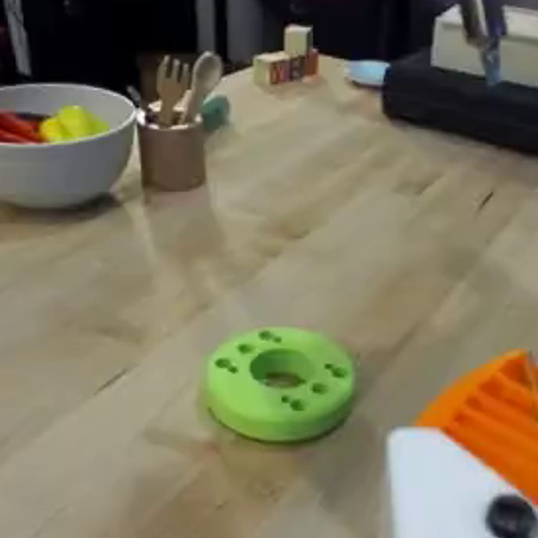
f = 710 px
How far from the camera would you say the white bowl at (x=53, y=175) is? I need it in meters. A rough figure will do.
Depth: 0.56 m.
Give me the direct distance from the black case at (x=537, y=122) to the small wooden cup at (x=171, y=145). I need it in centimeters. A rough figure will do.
About 39 cm apart.
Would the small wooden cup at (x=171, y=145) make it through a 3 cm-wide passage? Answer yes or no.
No.
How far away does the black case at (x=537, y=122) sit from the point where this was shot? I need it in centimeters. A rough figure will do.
Somewhere near 77 cm.
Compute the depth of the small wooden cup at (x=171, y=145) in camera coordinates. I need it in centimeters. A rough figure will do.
The depth is 62 cm.
